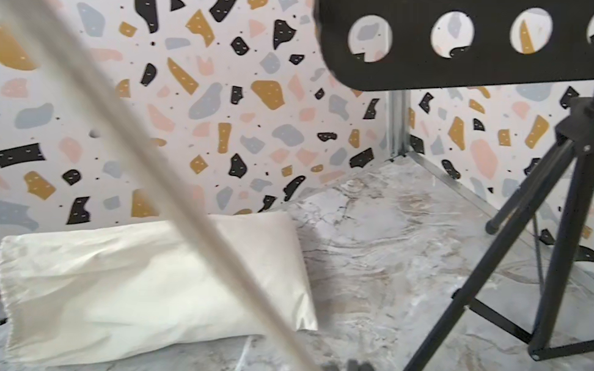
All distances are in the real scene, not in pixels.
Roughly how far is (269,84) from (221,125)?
0.099 m

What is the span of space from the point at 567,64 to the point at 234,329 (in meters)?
0.415

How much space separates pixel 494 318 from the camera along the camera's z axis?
0.378 meters

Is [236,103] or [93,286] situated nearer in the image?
[93,286]

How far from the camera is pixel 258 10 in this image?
0.607 m

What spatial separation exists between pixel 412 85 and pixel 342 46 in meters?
0.043

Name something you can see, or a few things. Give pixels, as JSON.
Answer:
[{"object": "taut drawstring", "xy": [98, 106]}]

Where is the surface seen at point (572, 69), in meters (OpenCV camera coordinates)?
(0.151, -0.059, 0.204)

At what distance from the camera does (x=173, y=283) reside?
0.482 m

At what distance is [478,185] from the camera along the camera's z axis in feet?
2.087

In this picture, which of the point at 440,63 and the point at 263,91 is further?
the point at 263,91

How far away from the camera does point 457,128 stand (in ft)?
2.109

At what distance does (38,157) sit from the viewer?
59.0 centimetres

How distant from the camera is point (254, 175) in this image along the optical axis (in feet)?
2.396

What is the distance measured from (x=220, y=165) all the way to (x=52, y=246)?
0.930ft

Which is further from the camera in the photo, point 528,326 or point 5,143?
point 5,143

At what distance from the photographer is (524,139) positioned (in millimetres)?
528

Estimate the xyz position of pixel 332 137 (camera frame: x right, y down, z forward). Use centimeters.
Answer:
(7.0, -8.6, 75.9)
